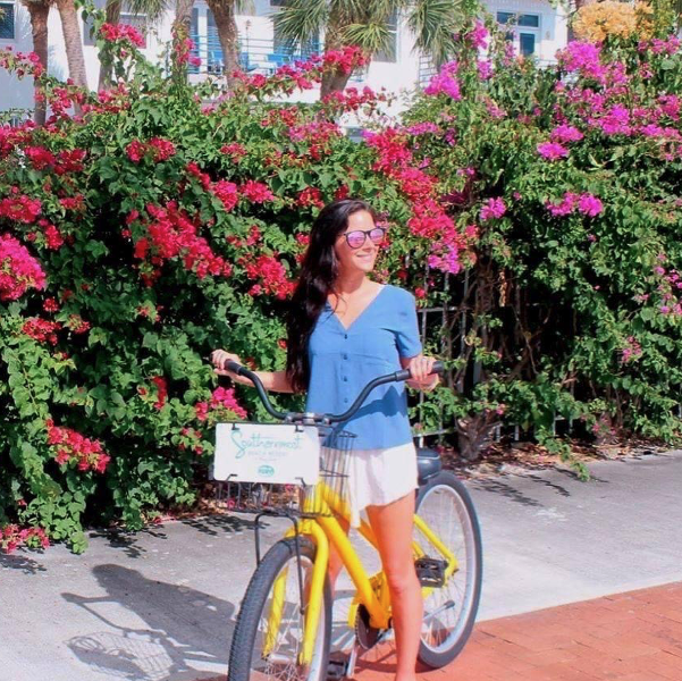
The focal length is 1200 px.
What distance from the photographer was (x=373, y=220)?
4189 millimetres

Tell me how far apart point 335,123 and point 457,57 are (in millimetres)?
1786

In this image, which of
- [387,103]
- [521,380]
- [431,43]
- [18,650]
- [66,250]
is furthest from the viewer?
[431,43]

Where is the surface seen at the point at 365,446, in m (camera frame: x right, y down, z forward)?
(0.09, 0.36, 4.11)

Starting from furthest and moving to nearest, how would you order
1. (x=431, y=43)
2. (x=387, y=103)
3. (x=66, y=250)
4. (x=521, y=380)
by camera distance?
(x=431, y=43) → (x=521, y=380) → (x=387, y=103) → (x=66, y=250)

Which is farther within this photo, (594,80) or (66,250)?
(594,80)

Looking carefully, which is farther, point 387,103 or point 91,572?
point 387,103

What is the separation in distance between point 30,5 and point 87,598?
65.5 feet

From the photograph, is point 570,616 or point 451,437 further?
point 451,437

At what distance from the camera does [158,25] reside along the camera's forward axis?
23231 millimetres

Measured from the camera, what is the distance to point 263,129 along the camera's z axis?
6.30 meters

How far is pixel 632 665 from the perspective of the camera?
5037 mm

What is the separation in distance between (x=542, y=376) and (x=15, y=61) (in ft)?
12.9

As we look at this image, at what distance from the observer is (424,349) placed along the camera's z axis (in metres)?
7.95

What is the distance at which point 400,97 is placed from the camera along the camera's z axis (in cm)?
834

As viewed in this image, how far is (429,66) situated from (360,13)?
5.89 meters

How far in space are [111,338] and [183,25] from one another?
7.08 feet

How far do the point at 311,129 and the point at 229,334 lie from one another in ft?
3.87

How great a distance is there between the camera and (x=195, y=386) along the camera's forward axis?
6021 mm

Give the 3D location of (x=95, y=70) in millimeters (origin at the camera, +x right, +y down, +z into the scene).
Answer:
(-5772, -6343, 28442)

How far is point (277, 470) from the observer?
3.77 meters

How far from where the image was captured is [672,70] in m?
8.32

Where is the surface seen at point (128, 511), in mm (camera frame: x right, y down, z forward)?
(-1096, 882, 6188)
